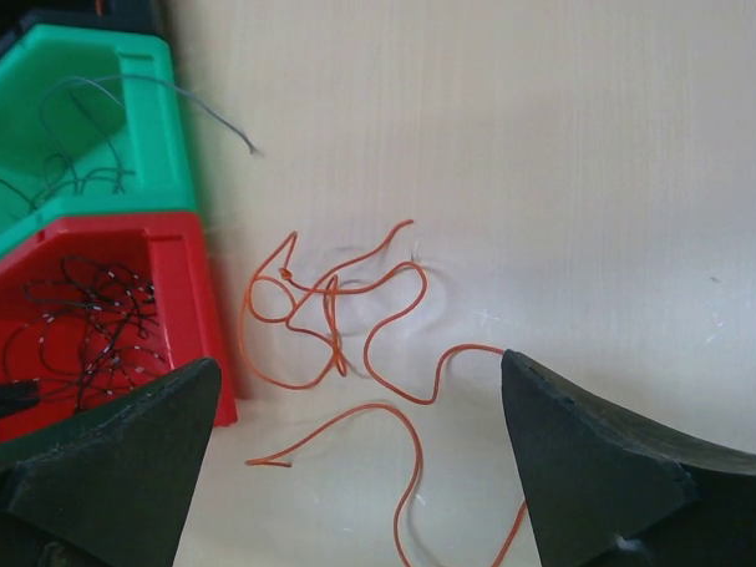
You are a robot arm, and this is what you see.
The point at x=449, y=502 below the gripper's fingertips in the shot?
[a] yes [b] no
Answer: a
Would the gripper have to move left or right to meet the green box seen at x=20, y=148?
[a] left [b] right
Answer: a
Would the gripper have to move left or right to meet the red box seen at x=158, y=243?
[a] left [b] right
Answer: a
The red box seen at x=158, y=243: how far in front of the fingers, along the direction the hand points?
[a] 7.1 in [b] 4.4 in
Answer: b
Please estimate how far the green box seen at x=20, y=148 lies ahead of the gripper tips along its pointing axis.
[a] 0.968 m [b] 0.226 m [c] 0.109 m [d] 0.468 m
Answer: b
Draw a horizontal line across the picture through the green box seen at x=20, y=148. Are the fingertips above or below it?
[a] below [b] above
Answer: a
